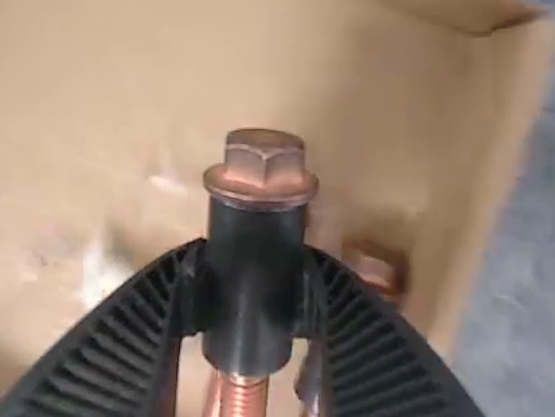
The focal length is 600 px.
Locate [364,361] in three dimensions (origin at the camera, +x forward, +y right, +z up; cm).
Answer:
(9.8, 1.4, -2.4)

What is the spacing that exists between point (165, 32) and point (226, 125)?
3.4cm

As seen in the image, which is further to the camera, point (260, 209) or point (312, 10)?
point (312, 10)

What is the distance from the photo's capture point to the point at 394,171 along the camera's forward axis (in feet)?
0.582

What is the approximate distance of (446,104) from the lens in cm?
17.2

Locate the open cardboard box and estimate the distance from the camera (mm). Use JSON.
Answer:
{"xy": [50, 82], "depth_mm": 186}

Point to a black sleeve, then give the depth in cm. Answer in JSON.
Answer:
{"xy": [251, 304], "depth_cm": 11.8}

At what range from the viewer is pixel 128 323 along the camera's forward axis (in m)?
0.103

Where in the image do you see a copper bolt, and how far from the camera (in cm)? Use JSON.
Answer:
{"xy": [260, 170], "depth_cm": 11.3}

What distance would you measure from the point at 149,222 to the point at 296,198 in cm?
8.3

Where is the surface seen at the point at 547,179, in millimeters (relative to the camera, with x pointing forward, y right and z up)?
(172, 77, 8)

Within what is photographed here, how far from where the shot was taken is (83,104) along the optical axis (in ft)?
0.609

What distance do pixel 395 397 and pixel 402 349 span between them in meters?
0.011

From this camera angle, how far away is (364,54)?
0.175 m

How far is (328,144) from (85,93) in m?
0.076

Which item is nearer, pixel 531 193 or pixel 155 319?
pixel 155 319

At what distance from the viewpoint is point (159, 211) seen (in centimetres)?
18.4

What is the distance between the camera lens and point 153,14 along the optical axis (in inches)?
7.10

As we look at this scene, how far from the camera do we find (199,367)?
0.614 feet
